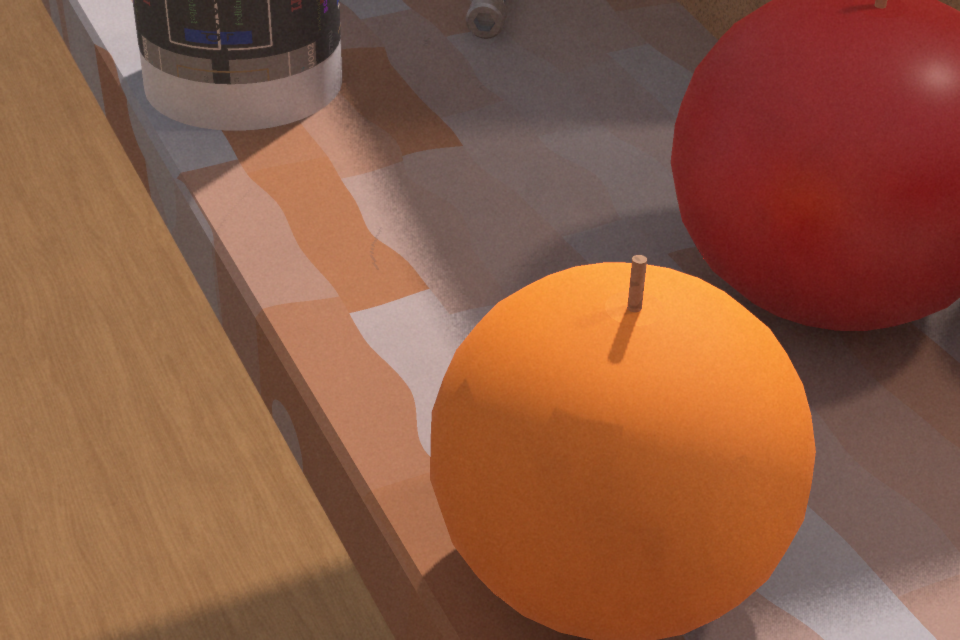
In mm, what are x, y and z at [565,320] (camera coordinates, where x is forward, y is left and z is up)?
(252, -15, 0)

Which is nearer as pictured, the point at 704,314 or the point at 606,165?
the point at 704,314

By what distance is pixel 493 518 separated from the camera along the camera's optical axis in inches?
9.76

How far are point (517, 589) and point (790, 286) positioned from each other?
109mm

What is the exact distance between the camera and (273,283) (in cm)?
36.6

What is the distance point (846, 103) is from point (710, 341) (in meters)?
0.085

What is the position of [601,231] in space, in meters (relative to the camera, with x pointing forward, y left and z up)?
(0.388, -0.032, 0.023)

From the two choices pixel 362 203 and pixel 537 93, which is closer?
pixel 362 203

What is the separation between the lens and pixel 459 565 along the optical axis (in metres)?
0.292

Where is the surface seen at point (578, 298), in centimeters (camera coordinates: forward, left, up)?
(25.6, -1.7, 0.4)

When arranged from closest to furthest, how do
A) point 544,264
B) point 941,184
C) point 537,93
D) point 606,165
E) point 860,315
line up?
point 941,184 → point 860,315 → point 544,264 → point 606,165 → point 537,93

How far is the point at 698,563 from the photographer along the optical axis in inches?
9.55

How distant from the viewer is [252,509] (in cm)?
149.2

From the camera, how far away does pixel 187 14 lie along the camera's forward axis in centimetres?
40.6

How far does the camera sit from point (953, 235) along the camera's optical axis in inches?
12.32

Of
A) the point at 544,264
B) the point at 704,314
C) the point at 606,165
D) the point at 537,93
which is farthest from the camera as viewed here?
the point at 537,93

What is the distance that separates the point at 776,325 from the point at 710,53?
2.65 inches

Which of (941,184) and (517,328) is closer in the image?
(517,328)

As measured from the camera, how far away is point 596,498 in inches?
9.38

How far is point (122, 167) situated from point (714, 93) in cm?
177.6

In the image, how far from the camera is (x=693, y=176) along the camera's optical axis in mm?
333

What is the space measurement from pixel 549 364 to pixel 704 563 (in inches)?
1.63

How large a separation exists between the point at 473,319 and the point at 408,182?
6.5 centimetres
